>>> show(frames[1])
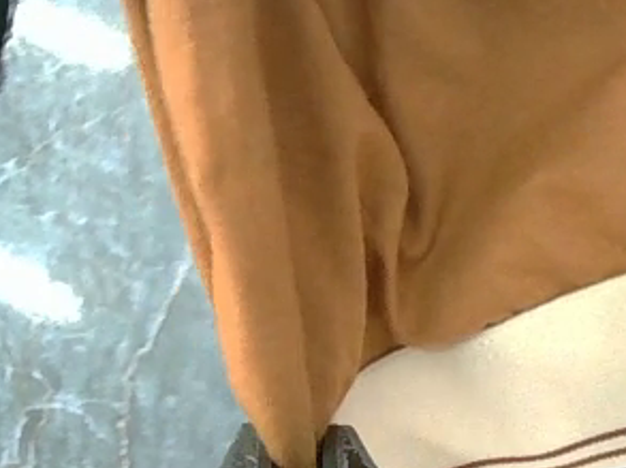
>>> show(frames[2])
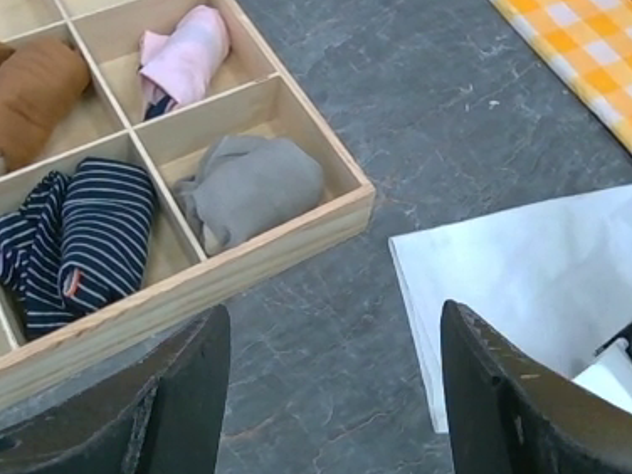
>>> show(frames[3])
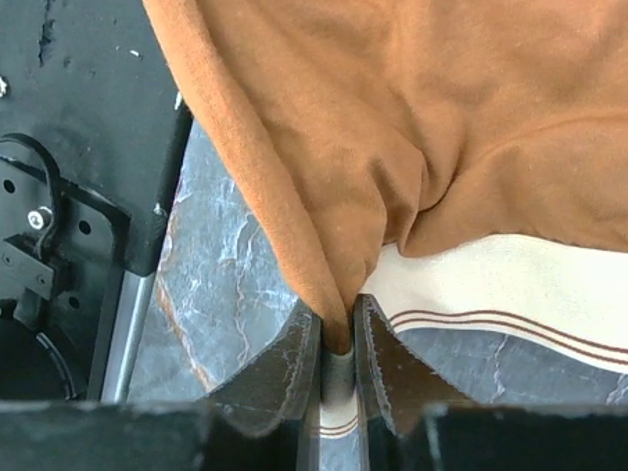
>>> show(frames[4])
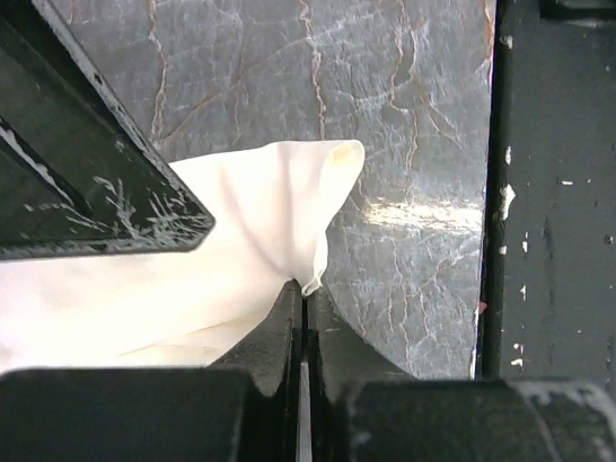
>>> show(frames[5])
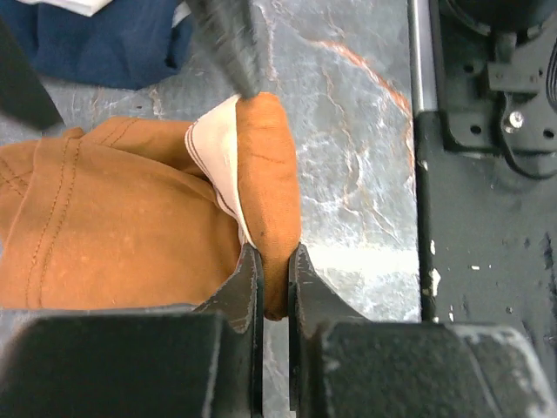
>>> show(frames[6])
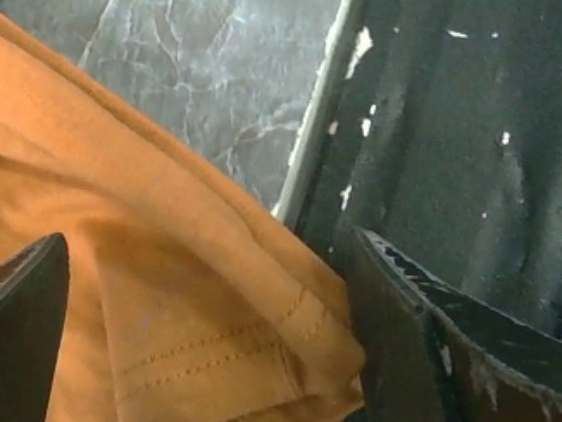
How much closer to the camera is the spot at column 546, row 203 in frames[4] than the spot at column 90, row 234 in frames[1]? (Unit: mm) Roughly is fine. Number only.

66

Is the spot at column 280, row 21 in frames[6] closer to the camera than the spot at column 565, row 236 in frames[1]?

No

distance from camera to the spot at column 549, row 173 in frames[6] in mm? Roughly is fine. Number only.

142

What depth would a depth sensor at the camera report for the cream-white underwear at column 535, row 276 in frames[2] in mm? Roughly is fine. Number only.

441

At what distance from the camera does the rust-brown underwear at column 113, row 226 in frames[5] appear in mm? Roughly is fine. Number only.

157

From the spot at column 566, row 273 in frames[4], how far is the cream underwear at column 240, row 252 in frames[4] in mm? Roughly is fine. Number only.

120

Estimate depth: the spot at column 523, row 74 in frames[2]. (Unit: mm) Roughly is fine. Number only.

534

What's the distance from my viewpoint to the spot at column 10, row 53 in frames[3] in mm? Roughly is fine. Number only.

219

